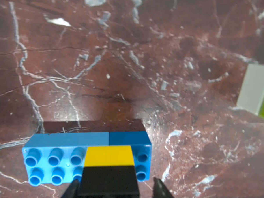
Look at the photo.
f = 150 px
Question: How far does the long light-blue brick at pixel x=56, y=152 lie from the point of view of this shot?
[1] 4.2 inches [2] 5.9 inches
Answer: [1]

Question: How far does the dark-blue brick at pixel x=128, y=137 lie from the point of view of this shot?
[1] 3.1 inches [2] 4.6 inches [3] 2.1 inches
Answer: [2]

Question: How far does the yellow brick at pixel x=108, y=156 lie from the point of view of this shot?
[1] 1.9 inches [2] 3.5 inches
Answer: [2]

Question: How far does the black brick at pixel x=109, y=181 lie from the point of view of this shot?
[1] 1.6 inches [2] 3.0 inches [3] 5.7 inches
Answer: [2]

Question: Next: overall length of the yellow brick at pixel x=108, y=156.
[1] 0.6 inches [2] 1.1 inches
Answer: [2]

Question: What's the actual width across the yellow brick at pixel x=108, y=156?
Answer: 0.5 inches

